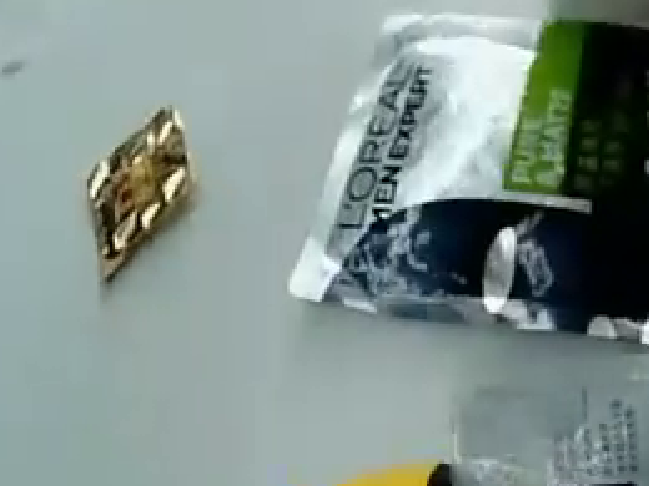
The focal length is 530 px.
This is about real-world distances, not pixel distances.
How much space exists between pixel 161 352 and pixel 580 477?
15.2 centimetres

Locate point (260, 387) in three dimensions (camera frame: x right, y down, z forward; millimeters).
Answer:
(-23, 46, 170)

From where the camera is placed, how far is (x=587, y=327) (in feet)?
0.425

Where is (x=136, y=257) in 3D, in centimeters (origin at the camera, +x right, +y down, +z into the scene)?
(-8.3, 0.6, 21.7)

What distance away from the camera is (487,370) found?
0.140 metres

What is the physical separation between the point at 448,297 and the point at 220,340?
8.3cm

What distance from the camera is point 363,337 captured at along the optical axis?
0.160m

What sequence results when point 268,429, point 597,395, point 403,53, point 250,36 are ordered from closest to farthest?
point 597,395, point 268,429, point 403,53, point 250,36

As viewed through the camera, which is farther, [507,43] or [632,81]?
[507,43]

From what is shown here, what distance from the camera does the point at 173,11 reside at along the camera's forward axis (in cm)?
27.9

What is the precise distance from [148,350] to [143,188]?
0.071m

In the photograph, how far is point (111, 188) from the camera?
241 mm

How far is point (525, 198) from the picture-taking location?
149mm

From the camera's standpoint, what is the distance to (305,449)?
0.157m

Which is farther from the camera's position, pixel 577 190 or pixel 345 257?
pixel 345 257

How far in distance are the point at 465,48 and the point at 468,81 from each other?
0.017m

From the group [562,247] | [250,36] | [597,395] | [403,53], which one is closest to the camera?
[597,395]

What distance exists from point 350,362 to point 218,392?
0.052m

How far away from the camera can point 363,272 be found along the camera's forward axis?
16.6cm

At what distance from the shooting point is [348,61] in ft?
0.671

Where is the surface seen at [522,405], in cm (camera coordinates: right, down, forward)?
(4.6, 4.0, 11.7)

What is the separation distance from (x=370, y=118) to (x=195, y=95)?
3.77 inches

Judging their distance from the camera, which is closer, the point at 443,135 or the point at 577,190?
the point at 577,190
